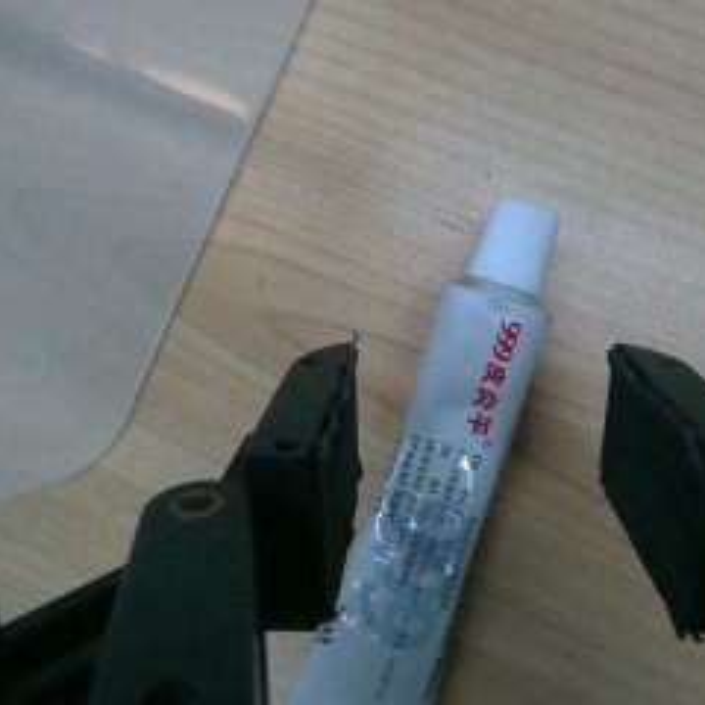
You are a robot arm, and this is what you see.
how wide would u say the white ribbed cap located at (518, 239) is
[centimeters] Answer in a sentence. Side to side, the width of the white ribbed cap located at (518, 239) is about 1.3 cm.
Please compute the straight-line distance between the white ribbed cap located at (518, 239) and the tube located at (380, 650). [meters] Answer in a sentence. Going straight from the white ribbed cap located at (518, 239) to the tube located at (380, 650) covers 0.082 m.
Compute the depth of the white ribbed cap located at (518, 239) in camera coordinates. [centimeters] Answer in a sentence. From where the picture was taken, the white ribbed cap located at (518, 239) is about 12.4 cm away.
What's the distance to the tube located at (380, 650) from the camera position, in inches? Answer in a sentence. The depth of the tube located at (380, 650) is 4.7 in.
